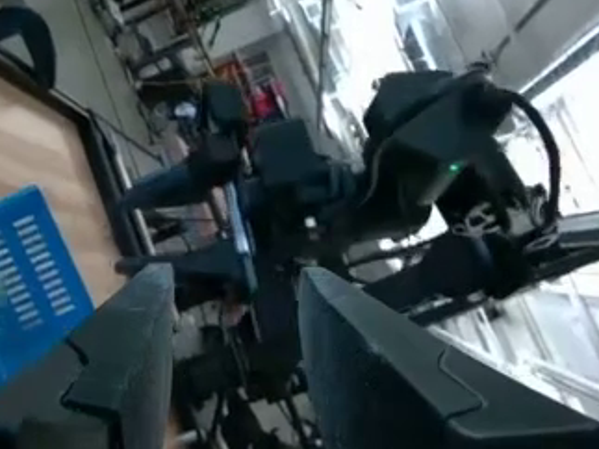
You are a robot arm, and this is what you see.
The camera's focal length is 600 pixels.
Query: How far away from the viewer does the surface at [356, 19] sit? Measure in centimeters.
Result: 454.0 centimeters
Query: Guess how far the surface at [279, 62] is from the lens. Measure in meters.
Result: 4.492 meters
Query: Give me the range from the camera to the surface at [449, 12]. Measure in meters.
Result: 4.424 meters
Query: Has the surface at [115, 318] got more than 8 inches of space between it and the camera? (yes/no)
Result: no
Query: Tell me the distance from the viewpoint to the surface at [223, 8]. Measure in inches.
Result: 169.0 inches
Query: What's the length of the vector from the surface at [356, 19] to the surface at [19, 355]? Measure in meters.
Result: 4.493 meters
